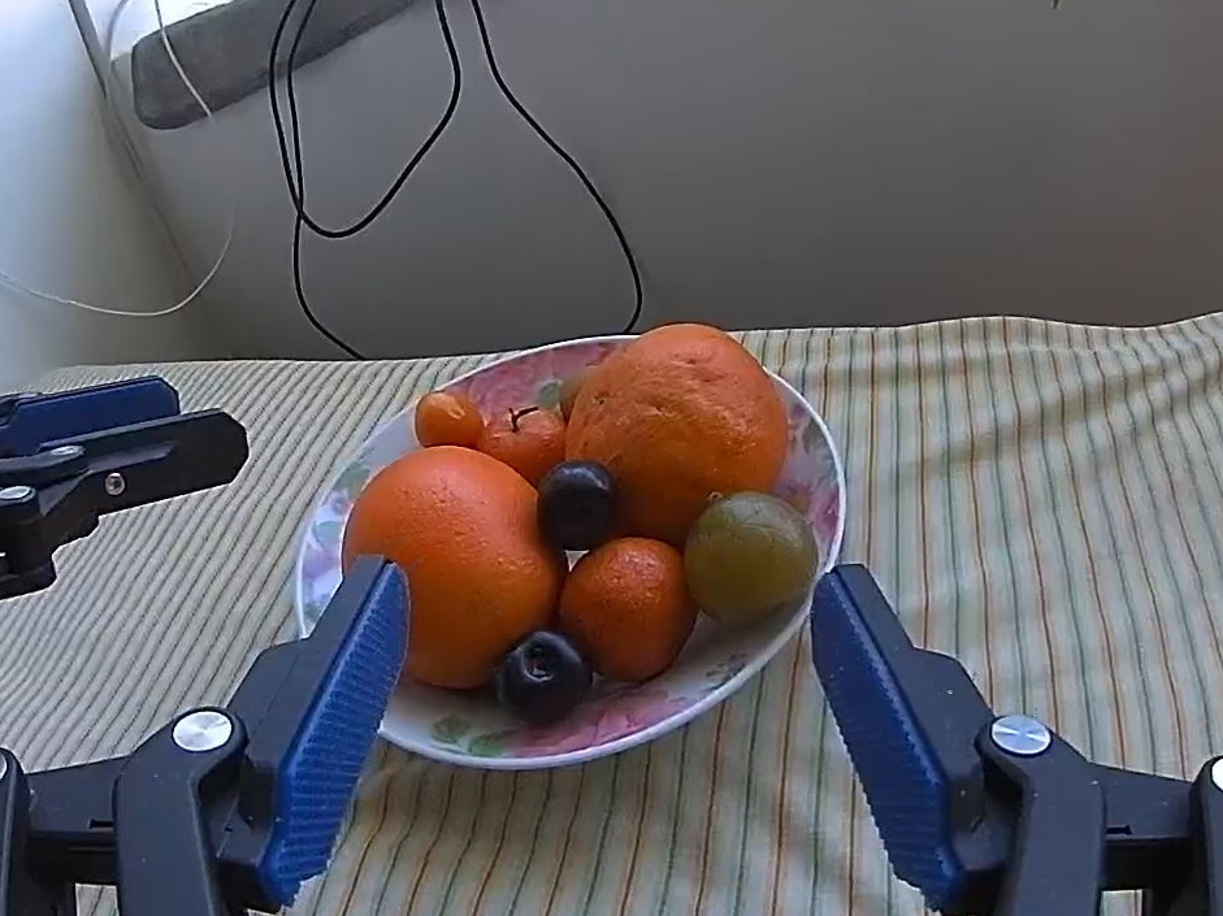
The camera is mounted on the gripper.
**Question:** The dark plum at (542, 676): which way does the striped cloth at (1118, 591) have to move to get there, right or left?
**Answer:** Left

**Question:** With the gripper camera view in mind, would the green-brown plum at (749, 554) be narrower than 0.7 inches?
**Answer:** No

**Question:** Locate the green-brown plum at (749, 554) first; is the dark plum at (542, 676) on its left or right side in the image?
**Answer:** Left

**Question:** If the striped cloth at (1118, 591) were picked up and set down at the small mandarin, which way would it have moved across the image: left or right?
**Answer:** Left

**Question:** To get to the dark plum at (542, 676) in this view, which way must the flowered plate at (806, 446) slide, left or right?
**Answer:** Left

